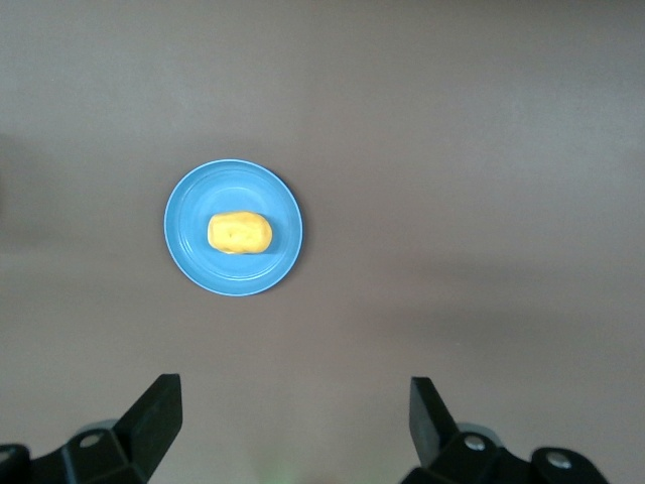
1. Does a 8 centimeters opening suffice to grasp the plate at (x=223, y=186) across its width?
No
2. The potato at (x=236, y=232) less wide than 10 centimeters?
Yes
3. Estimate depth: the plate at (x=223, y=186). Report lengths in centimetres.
The camera is 56.0 centimeters from the plate at (x=223, y=186).
